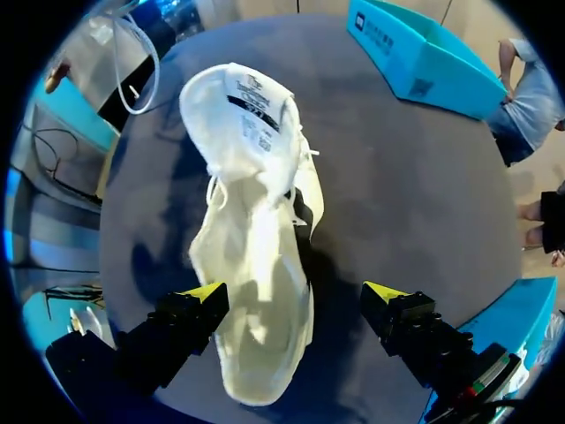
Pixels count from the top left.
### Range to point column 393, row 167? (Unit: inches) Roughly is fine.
9 inches from the camera.

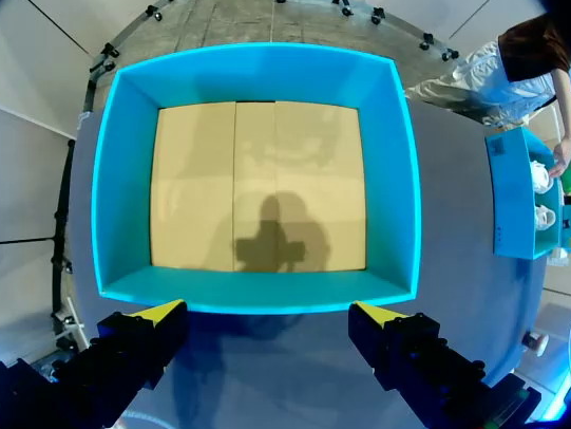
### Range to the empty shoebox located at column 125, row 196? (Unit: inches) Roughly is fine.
10 inches from the camera.

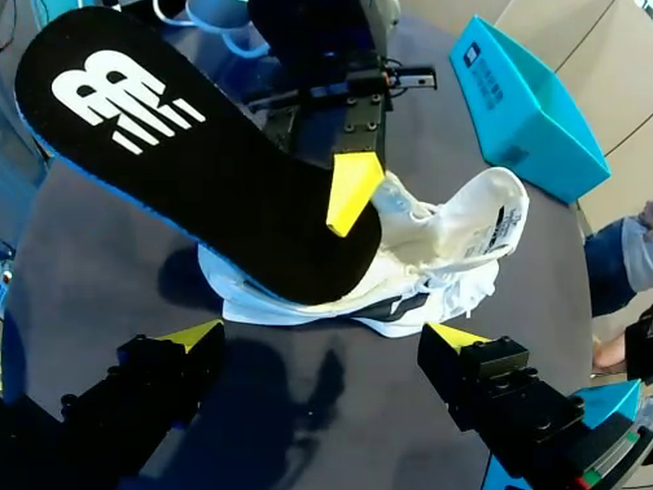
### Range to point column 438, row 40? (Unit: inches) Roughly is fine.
21 inches from the camera.

